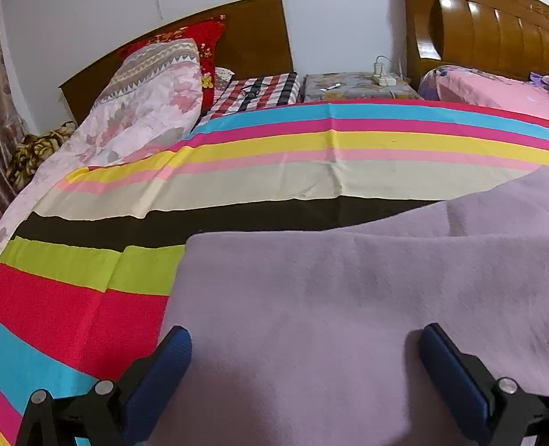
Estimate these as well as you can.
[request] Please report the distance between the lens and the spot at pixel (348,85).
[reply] 1081 mm
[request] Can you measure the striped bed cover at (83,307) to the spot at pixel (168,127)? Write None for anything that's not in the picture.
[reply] 735 mm
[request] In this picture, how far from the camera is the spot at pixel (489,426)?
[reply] 41 mm
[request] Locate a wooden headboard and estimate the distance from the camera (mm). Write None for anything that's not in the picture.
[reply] (253,34), 1137 mm
